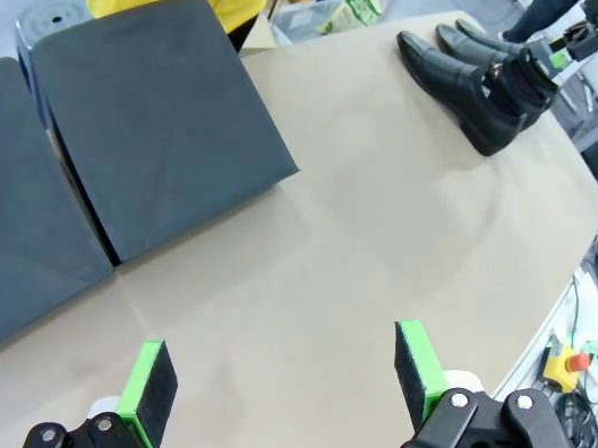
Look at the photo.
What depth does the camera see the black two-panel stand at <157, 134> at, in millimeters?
Around 381 mm
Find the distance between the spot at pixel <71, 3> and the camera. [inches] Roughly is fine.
Around 44 in
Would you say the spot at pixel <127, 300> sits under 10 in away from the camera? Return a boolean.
False
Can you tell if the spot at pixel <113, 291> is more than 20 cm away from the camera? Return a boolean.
True
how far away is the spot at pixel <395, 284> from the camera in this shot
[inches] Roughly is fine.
Around 20 in
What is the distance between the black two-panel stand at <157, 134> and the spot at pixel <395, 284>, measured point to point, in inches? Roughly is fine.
Around 13 in
